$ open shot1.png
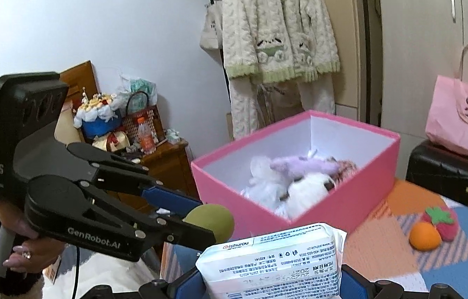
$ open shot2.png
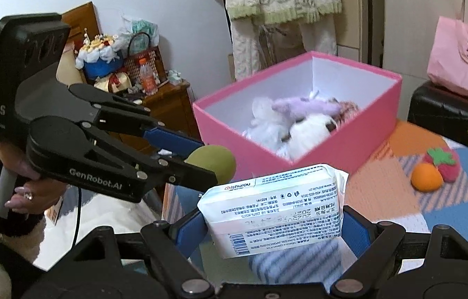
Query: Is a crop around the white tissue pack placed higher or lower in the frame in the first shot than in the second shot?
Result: lower
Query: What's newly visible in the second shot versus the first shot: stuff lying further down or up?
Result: down
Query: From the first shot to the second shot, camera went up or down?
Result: down
